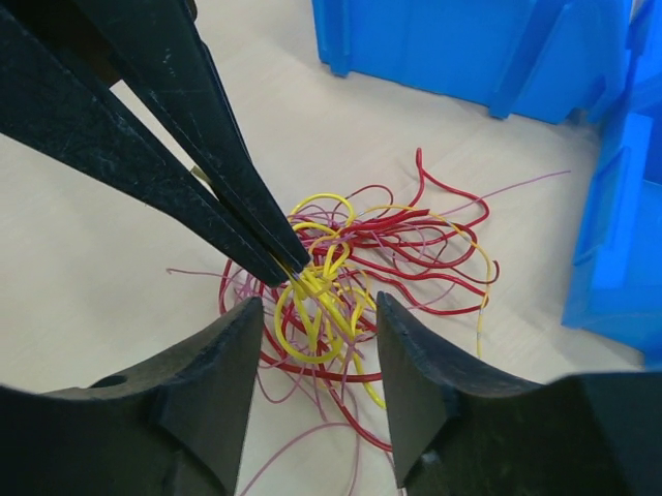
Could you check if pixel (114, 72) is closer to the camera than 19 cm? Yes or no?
Yes.
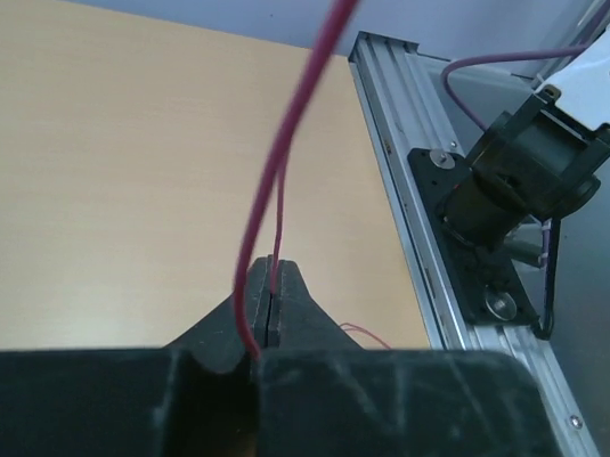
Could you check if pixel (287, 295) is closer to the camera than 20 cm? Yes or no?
Yes.
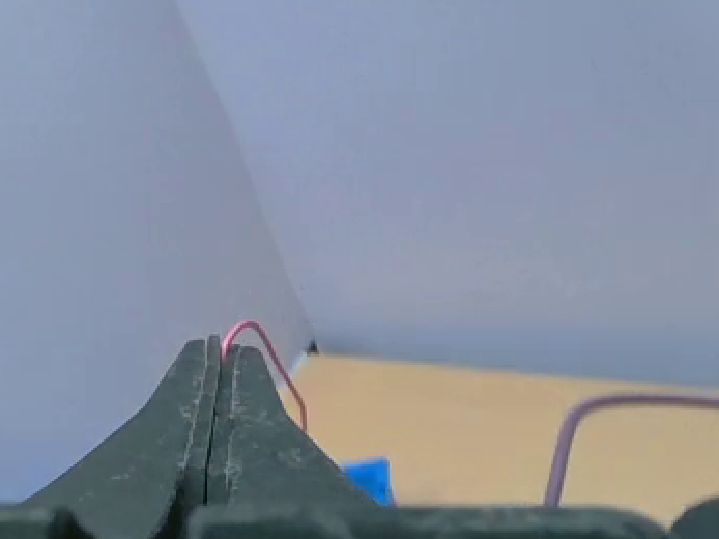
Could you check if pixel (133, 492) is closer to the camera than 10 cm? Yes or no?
Yes.
